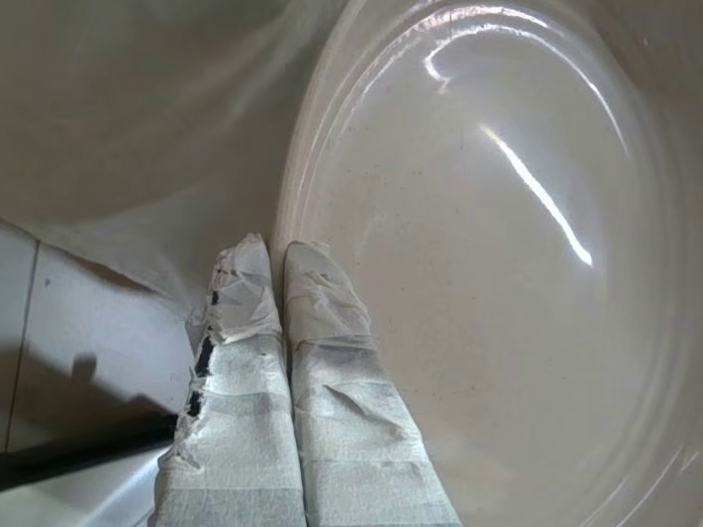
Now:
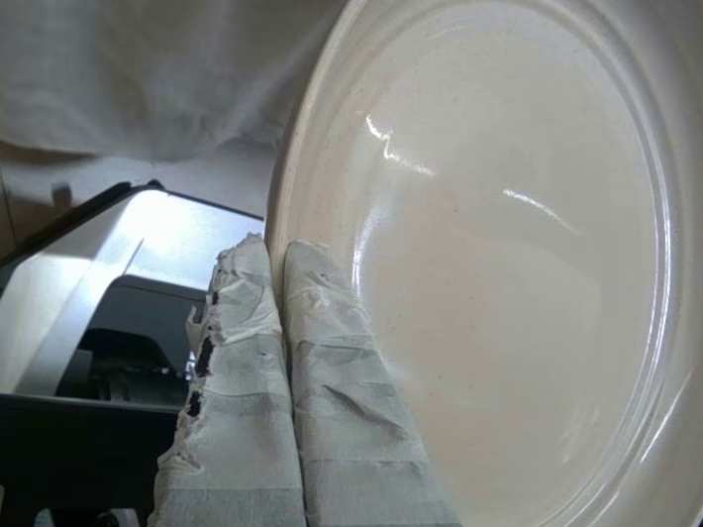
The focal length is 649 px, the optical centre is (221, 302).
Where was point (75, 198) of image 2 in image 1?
[97, 379]
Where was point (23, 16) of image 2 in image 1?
[123, 231]
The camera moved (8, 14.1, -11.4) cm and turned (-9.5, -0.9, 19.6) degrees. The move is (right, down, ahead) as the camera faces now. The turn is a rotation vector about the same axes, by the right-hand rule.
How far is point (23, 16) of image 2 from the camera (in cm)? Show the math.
Same point in image 1: (123, 231)
Lens distortion: small
With the camera's turn undone = (123, 231) rotated by (9.5, 0.9, -19.6) degrees = (94, 158)
Parallax in y = 158 − 16 = 142 px
Pixels from centre = 158 − 302 = -144 px
Depth = (focal length × move down − pixels from centre × move ahead) ÷ parallax = (649 × 14.1 − (-144) × (-11.4)) ÷ 142 = (9150.9 − 1641.6) ÷ 142 = 7509.3 ÷ 142 = 52.9 cm
